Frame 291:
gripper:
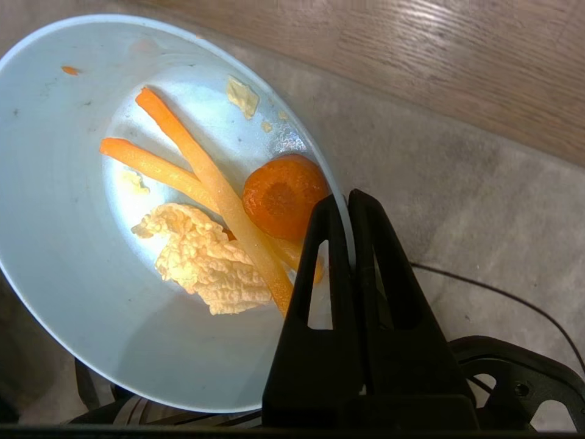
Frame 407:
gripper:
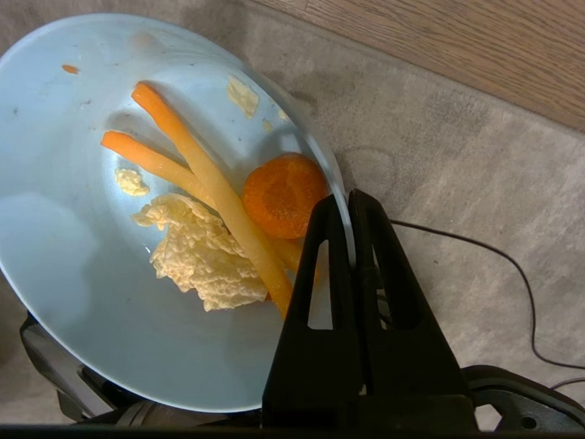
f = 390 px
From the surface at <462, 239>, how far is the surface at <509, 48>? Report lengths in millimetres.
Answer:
Looks like 348 mm.
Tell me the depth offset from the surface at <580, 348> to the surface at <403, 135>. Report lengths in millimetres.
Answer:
Just about -341 mm.
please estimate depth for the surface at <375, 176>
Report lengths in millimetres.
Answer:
Looks like 650 mm.
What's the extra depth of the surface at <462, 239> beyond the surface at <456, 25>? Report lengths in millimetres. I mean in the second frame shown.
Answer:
That's about 221 mm.
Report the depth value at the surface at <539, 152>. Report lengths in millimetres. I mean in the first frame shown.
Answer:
It's 611 mm away.
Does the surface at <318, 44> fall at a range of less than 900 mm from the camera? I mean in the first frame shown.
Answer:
Yes.
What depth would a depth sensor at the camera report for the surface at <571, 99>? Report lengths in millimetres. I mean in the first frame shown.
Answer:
It's about 580 mm away.
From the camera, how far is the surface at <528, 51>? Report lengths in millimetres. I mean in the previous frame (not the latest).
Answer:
Looks like 573 mm.
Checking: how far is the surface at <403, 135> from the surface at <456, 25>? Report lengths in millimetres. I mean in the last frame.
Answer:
Best guess: 168 mm.
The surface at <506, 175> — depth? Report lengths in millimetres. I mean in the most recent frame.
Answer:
Depth: 646 mm.
